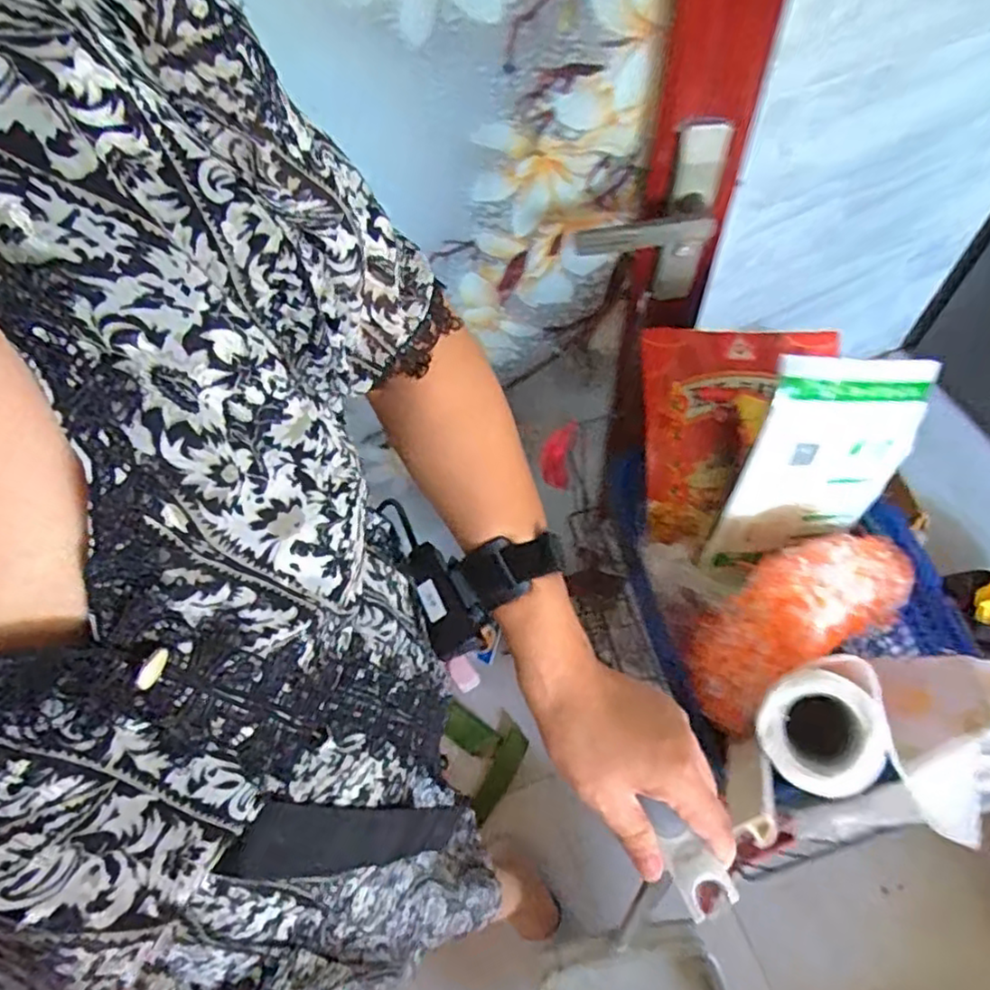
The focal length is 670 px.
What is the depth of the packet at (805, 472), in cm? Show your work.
Edge pixels: (702, 562), (939, 364)
Physical size: about 26.1 cm
Size in the image = sqrt((939 - 702)^2 + (562 - 364)^2) = 309 px
Distance = focal length * physical size / size in the image = 670 * 26.1 / 309 = 56.6 cm
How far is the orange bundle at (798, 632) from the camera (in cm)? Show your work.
Edge pixels: (695, 695), (893, 542)
Physical size: about 20.5 cm
Size in the image = sqrt((893 - 695)^2 + (695 - 542)^2) = 250 px
Distance = focal length * physical size / size in the image = 670 * 20.5 / 250 = 54.9 cm
